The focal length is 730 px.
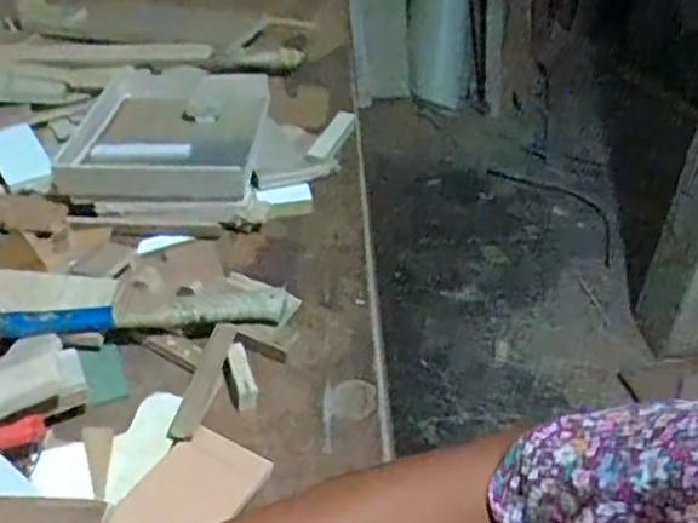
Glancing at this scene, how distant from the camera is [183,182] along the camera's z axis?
2.606ft

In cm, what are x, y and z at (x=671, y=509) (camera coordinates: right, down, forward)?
(12.0, 9.2, 27.1)

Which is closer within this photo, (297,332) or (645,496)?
(645,496)

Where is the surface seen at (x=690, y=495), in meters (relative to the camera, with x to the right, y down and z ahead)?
(0.124, 0.085, 0.265)

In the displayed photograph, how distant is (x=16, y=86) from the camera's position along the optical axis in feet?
3.847

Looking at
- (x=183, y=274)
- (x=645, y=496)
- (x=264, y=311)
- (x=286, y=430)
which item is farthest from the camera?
(x=183, y=274)

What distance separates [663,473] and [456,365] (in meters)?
1.631

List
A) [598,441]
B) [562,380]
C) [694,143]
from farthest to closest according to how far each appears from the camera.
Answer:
[562,380], [694,143], [598,441]

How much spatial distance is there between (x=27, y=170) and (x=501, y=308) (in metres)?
1.518

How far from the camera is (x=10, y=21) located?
138.3 cm

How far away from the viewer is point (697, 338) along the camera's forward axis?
210.7 cm

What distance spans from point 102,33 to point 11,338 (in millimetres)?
985

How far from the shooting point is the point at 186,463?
56.5 cm

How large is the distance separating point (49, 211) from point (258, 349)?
0.334 metres

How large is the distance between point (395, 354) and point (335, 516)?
1.794 meters

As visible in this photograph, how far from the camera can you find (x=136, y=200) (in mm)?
810

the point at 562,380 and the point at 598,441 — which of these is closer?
the point at 598,441

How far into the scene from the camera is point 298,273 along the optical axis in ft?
2.563

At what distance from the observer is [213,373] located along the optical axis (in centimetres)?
63.6

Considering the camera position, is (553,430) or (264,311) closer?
(553,430)

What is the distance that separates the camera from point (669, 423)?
11.64 inches

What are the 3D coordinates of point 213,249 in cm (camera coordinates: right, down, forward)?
(-15.0, -1.3, 80.8)

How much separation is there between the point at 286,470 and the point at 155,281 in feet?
0.817
